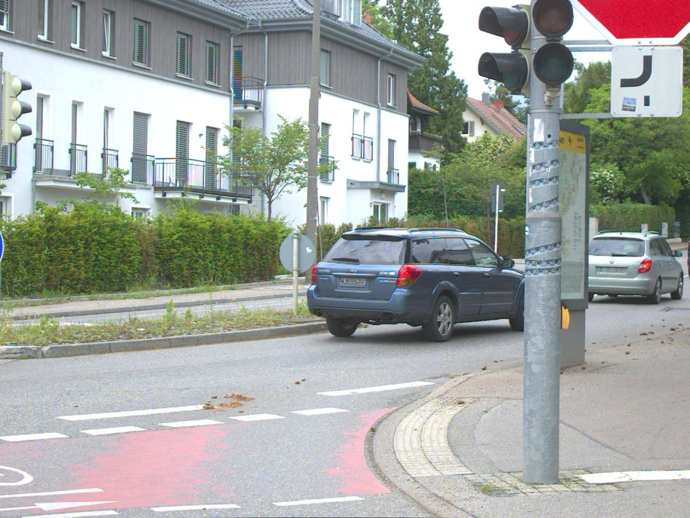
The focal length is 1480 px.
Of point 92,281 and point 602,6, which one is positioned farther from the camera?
point 92,281

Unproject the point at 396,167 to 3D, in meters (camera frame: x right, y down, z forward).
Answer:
(2.32, -4.09, 66.83)

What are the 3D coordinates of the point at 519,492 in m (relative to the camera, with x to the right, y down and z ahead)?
(1.05, 1.39, 8.89)

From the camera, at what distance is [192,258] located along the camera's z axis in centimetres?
3648

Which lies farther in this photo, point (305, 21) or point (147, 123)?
point (305, 21)

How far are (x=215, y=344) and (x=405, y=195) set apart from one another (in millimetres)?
46571

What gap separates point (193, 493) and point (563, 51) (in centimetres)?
339

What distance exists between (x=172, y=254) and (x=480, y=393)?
23017 millimetres

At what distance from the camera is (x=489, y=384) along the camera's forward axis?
14111mm

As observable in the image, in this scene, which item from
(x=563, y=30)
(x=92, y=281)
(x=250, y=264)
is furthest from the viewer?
(x=250, y=264)

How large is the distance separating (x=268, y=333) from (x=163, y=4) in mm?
30702

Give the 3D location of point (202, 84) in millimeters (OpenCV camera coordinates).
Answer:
(-4925, -5970, 50763)

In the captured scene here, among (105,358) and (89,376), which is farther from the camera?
(105,358)

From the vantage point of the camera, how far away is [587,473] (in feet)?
31.1

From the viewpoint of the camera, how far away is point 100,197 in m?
40.0

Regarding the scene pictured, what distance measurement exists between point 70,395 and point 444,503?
584 centimetres

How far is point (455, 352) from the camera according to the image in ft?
61.5

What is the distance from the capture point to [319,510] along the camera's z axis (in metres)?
8.18

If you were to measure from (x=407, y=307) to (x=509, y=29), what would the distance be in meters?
10.1

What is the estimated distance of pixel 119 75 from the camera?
151ft

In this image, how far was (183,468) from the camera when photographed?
9.58m

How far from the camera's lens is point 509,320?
2140 centimetres

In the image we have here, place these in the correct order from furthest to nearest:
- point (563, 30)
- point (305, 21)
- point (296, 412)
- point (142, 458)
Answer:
1. point (305, 21)
2. point (296, 412)
3. point (142, 458)
4. point (563, 30)
